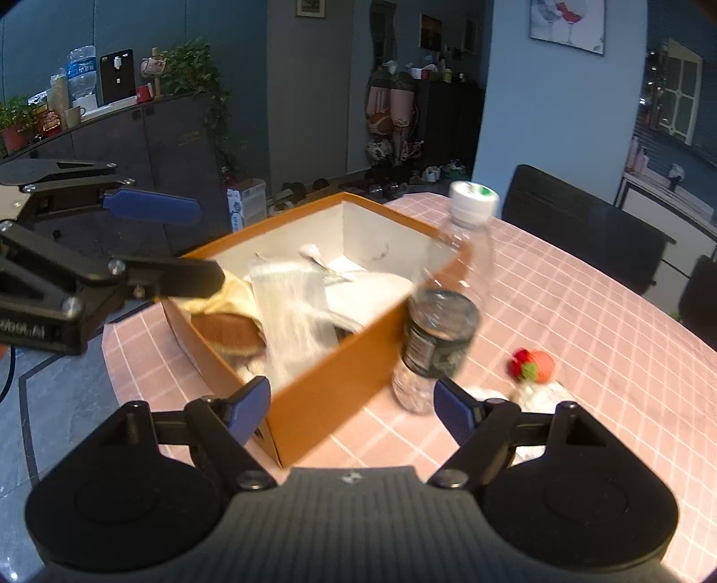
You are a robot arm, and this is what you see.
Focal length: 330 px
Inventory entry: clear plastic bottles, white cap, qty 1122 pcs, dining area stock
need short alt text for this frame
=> A gripper over a dining table with an open orange-edged box and a clear bottle with a white cap.
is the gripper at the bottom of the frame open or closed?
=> It's open, with a clear gap between its two blue-tipped fingers.
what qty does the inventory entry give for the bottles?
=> 1122 pcs
Is the surface at (364, 255) or is the point at pixel (536, 366) the farther one from the camera?
=> the surface at (364, 255)
Depth of the point at pixel (233, 292) from the viewer?
=> 301 mm
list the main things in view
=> An open box with items inside, a clear plastic bottle, a checked tablecloth, black chairs, a dark cabinet, plants and gripper parts.
